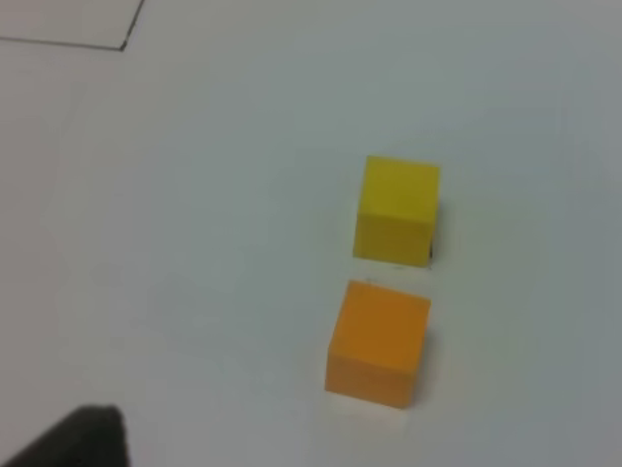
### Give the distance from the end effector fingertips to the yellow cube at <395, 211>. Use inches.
11.5 inches

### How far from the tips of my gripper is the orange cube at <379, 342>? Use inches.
9.7 inches

